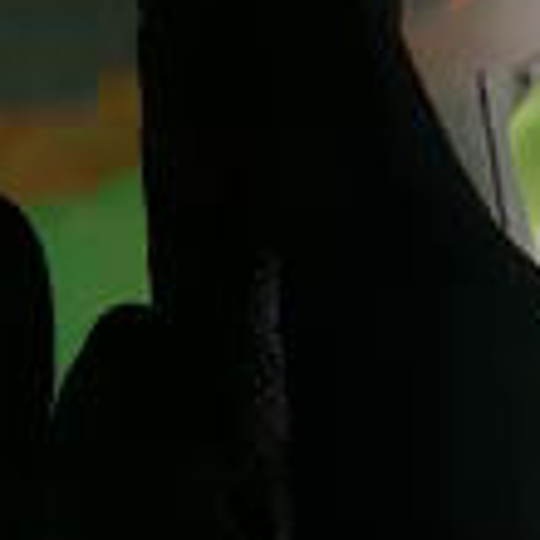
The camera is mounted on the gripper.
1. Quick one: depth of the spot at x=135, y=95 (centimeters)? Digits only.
30.9
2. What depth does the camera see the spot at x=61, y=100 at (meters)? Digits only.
0.275
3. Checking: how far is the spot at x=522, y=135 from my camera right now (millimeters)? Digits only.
2970
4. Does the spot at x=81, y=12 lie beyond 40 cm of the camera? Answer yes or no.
no
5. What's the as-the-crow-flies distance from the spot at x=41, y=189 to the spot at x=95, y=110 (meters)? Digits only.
0.077
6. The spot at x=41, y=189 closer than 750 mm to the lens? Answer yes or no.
yes
